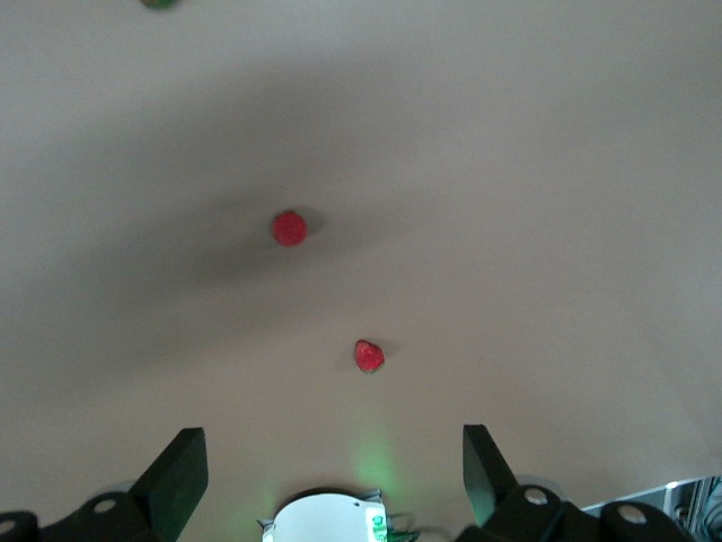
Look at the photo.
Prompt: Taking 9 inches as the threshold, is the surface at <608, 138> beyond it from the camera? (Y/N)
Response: Y.

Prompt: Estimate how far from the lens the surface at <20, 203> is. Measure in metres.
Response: 0.376 metres.

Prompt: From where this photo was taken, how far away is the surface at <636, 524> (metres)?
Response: 0.091 metres.

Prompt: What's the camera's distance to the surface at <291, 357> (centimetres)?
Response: 49.8 centimetres.

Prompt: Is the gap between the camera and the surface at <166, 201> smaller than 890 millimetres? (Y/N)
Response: Y.

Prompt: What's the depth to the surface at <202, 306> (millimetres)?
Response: 451 millimetres.

